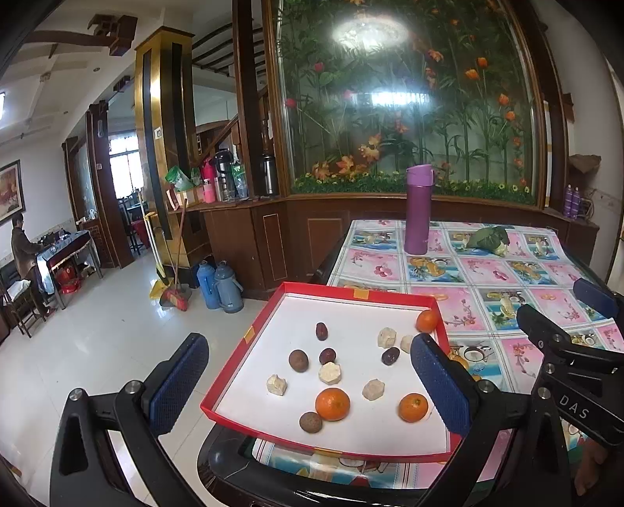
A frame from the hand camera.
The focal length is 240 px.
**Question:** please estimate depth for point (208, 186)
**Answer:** roughly 167.3cm

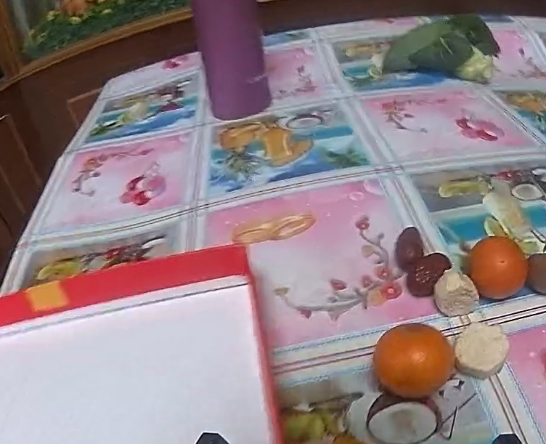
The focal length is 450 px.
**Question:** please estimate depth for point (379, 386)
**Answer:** roughly 19.2cm

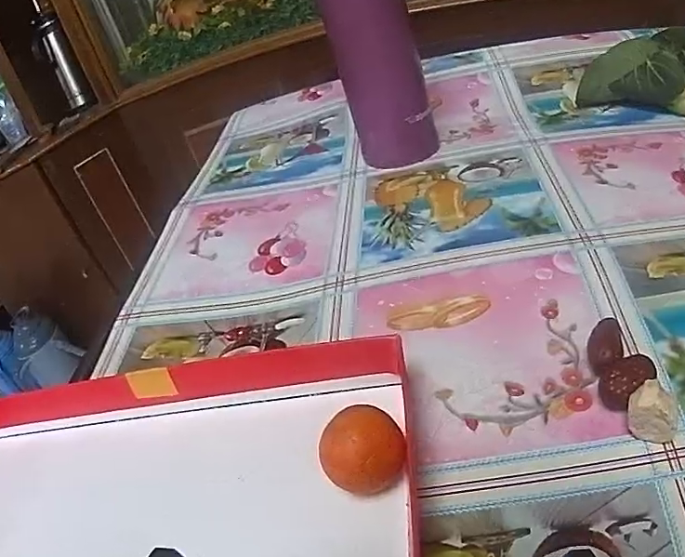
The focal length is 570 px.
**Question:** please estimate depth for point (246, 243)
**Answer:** roughly 41.5cm

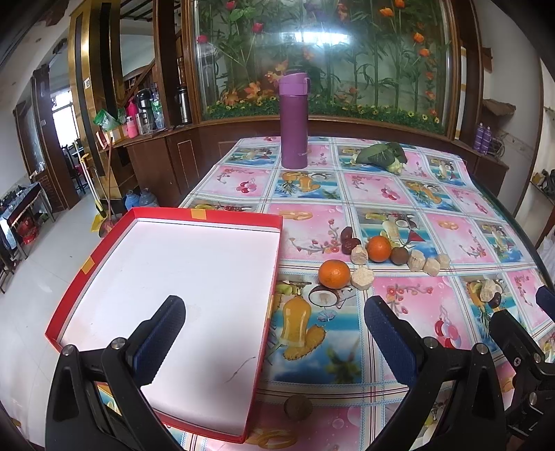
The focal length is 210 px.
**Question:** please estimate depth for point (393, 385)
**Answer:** roughly 13.6cm

